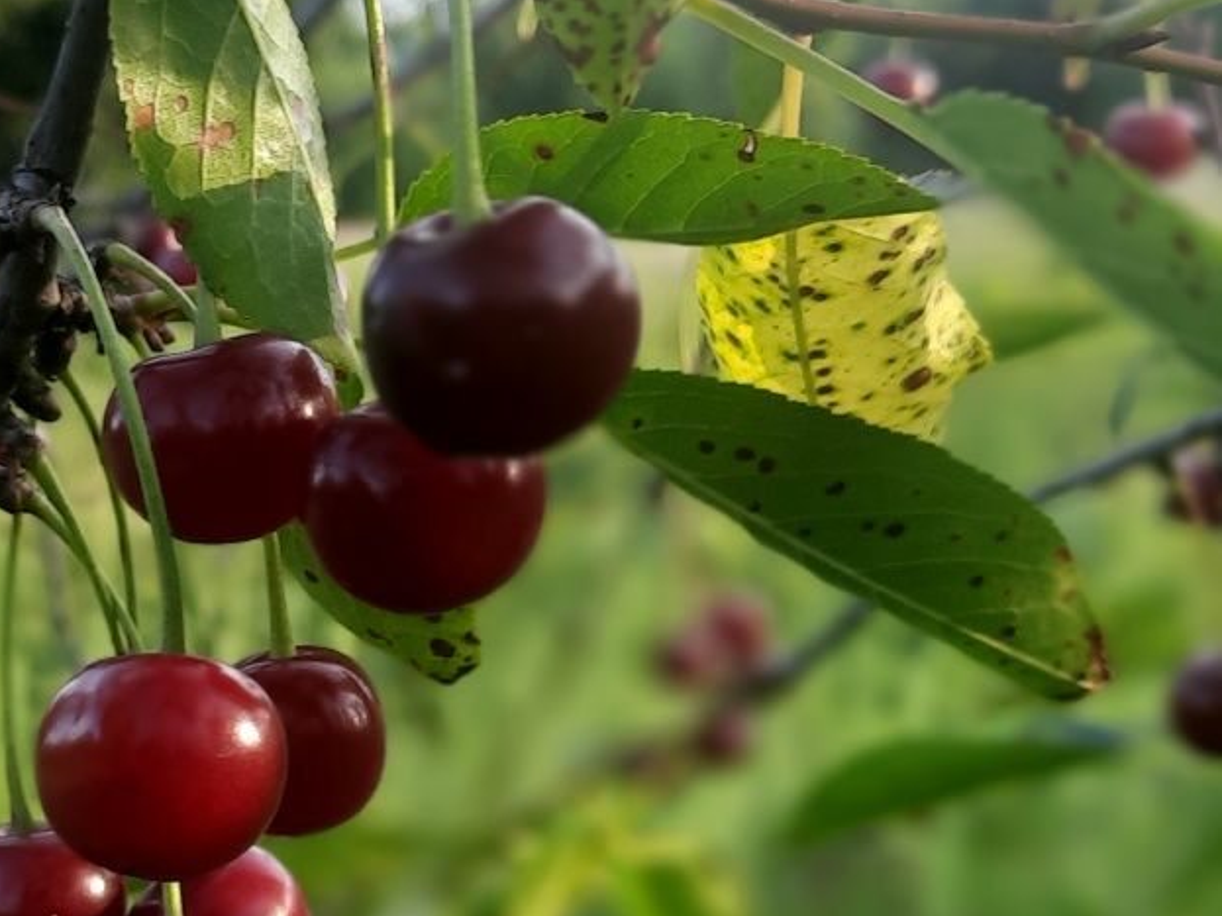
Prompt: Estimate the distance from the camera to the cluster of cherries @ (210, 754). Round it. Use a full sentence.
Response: From the viewpoint of this photo, the cluster of cherries @ (210, 754) is 26 centimetres away.

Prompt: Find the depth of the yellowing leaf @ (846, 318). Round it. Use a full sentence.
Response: The yellowing leaf @ (846, 318) is at a depth of 29 centimetres.

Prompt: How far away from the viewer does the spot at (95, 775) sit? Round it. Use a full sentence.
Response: The distance between the lens and the spot at (95, 775) is 25 centimetres.

